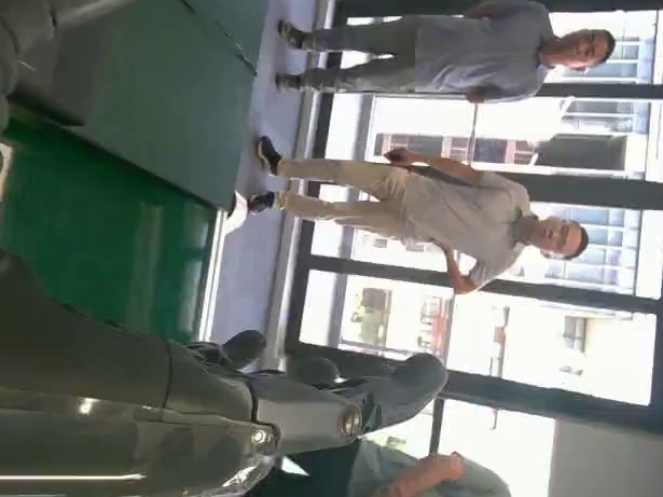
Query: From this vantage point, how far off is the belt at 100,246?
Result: 54.6 cm
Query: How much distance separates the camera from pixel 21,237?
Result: 44.7 cm
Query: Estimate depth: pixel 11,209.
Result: 43.3 cm
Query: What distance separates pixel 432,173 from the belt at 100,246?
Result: 189.9 cm
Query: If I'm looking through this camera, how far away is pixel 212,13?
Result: 63.3 cm
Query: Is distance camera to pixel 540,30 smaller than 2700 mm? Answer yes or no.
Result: Yes
